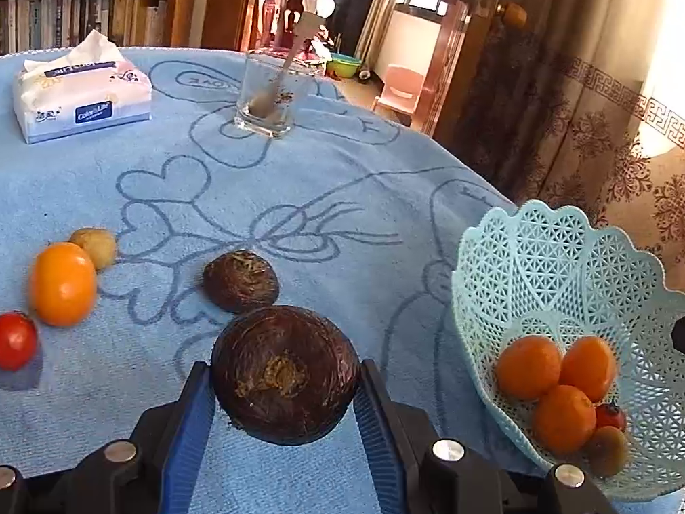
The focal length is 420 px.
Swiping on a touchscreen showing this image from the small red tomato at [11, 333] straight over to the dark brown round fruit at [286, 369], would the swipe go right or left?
Right.
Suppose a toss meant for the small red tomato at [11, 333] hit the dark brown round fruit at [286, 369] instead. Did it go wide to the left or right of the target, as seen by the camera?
Right.
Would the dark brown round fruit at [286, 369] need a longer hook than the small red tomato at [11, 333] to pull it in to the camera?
No.
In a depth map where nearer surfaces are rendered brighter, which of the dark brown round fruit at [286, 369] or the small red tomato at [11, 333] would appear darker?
The small red tomato.
